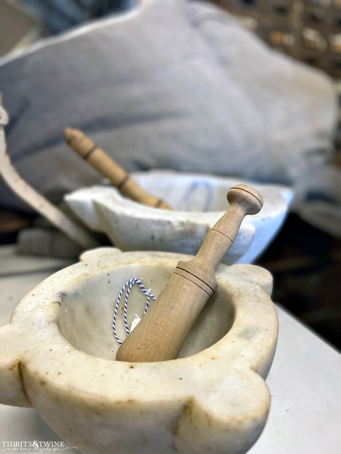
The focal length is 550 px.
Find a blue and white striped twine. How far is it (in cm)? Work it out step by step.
Position in the image: (126, 303)
Endpoints: (115, 338), (140, 281)
Span in pixels = sqrt((140 - 115)^2 + (338 - 281)^2) = 62 px
Physical span: about 6.6 cm
Distance = focal length * physical span / span in pixels = 550 * 6.6 / 62 = 58.5 cm
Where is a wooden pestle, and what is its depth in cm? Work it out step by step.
Position in the image: (188, 288)
Endpoints: (139, 361), (253, 189)
Span in pixels = sqrt((253 - 139)^2 + (361 - 189)^2) = 206 px
Physical span: about 19.5 cm
Distance = focal length * physical span / span in pixels = 550 * 19.5 / 206 = 52.1 cm
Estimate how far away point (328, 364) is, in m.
0.618
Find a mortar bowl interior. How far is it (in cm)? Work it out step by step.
Position in the image: (102, 301)
Endpoints: (58, 309), (233, 313)
Span in pixels = sqrt((233 - 58)^2 + (313 - 309)^2) = 175 px
Physical span: about 17.7 cm
Distance = focal length * physical span / span in pixels = 550 * 17.7 / 175 = 55.6 cm
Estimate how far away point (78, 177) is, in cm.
89.7
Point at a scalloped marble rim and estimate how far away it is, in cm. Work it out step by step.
Position in the image: (178, 224)
Endpoints: (69, 206), (282, 219)
Span in pixels = sqrt((282 - 69)^2 + (219 - 206)^2) = 213 px
Physical span: about 26.5 cm
Distance = focal length * physical span / span in pixels = 550 * 26.5 / 213 = 68.4 cm
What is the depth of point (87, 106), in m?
0.919
